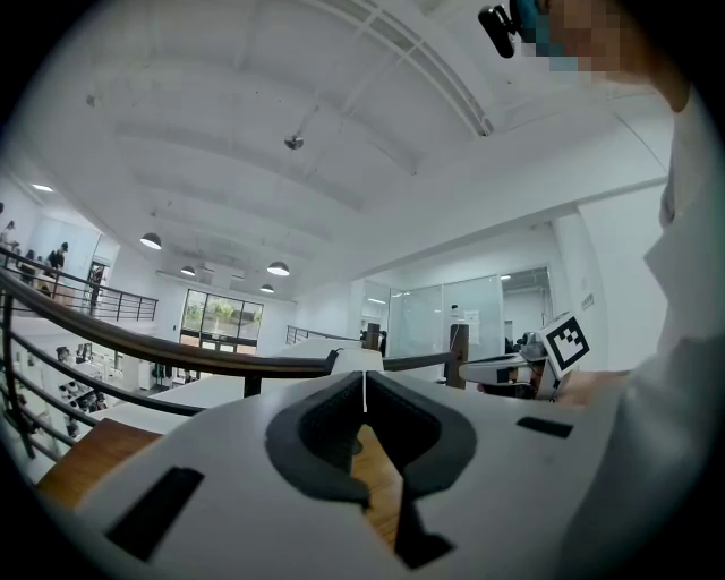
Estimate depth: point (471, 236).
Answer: 1.51 m
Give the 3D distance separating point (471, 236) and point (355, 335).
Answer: 2.85 m
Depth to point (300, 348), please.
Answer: 1.97 m
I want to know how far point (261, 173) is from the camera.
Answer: 2.52 m
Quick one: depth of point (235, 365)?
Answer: 0.46 m
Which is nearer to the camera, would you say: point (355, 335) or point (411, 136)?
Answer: point (411, 136)
